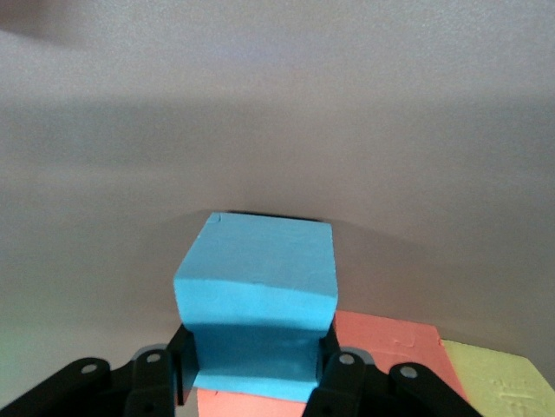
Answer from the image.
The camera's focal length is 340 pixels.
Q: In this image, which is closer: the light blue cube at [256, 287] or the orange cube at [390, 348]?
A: the light blue cube
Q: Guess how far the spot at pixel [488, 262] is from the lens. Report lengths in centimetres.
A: 18.1 cm
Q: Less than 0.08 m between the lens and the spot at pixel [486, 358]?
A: no
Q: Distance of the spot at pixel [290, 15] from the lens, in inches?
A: 5.6 in
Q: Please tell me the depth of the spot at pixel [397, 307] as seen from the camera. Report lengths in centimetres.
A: 19.9 cm
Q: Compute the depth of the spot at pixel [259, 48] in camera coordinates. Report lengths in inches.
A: 5.8 in
